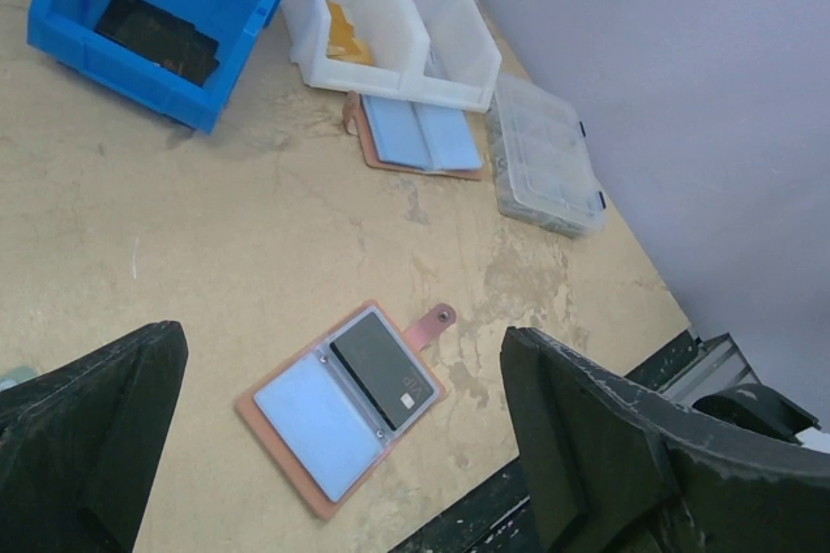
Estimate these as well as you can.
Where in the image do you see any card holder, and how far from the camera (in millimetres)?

303,416, 415 mm

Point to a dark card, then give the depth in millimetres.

381,364, 459 mm

